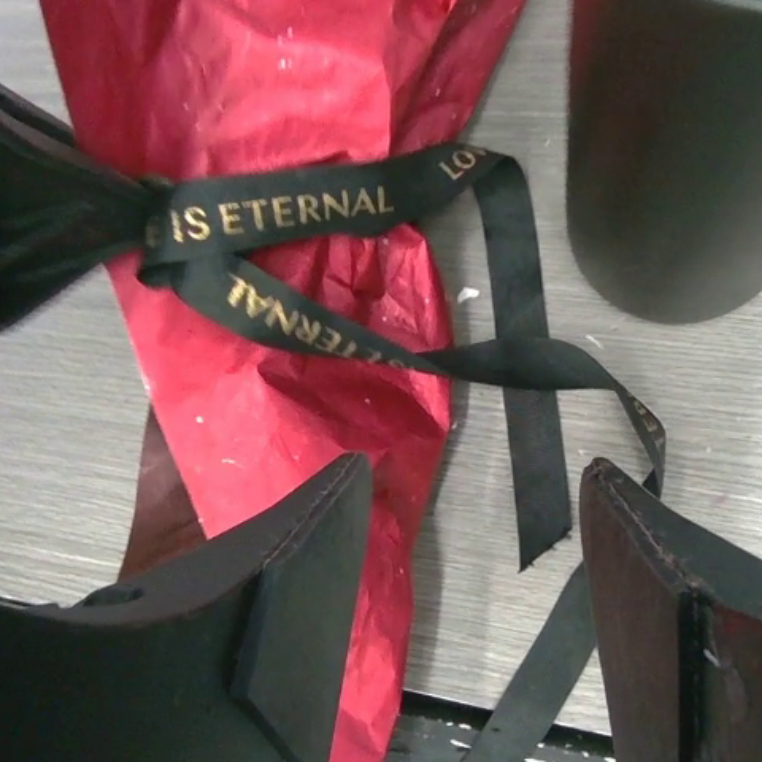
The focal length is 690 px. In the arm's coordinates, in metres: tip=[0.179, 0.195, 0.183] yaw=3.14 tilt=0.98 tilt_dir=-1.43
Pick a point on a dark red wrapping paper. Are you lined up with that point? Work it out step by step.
Dark red wrapping paper: pixel (213, 86)
Where the gripper would land, going straight down: (553, 461)
Gap right in the picture ≈ -0.101 m
Gap up in the picture ≈ 0.129 m
Picture right, in the arm's axes = (cos(yaw), sin(yaw)) = (cos(3.14), sin(3.14)) = (-1.000, 0.002)
Picture up, in the arm's axes = (-sin(yaw), cos(yaw)) = (-0.002, -1.000)
Move = gap right × picture right + gap up × picture up = -0.101 × (-1.000, 0.002) + 0.129 × (-0.002, -1.000) = (0.101, -0.129) m
New position = tip + move = (0.179, 0.195) + (0.101, -0.129) = (0.280, 0.066) m
Length of the move = √(0.101² + (-0.129)²) = 0.164 m
Lined up (within 0.02 m)? 0.164 ≥ 0.02, so no
